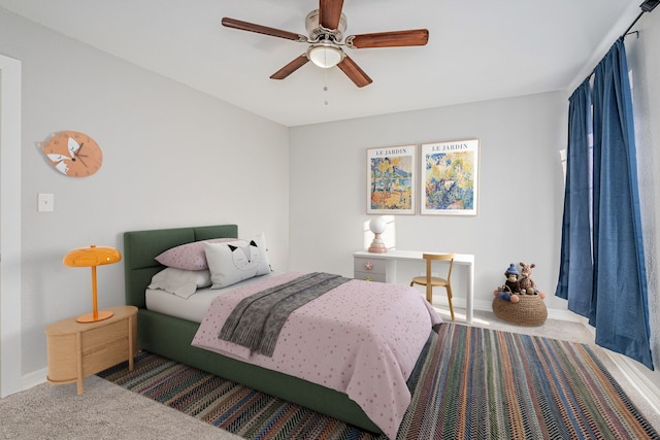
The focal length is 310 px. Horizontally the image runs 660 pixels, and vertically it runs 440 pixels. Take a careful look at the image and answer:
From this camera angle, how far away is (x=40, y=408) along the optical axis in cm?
202

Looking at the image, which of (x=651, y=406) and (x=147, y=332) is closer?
(x=651, y=406)

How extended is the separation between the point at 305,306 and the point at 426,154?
2.85m

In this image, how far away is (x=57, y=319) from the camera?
2410mm

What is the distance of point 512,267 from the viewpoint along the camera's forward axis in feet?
11.6

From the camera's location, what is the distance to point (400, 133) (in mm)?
4328

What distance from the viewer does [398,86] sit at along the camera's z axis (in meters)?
3.37

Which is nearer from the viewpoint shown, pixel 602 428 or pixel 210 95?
pixel 602 428

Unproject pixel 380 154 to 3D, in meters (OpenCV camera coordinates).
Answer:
(0.71, -0.94, 4.43)

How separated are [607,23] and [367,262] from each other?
302cm

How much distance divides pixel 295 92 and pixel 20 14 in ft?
7.38

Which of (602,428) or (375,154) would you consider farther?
(375,154)

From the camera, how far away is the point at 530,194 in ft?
12.1

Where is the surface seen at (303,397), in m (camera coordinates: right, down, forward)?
(-0.17, 1.12, 1.97)

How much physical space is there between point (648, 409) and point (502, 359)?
0.87 meters

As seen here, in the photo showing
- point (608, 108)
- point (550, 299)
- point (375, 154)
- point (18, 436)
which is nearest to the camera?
point (18, 436)

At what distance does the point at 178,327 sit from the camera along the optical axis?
252 cm

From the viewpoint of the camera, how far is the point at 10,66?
2145mm

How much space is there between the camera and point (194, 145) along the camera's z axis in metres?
3.49

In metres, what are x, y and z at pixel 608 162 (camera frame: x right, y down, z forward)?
(2.08, -0.43, 2.32)

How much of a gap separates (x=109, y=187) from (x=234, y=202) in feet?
4.92

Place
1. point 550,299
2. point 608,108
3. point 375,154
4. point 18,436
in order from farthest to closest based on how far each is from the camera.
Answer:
point 375,154 → point 550,299 → point 608,108 → point 18,436

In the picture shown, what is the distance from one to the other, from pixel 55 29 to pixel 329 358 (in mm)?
3125
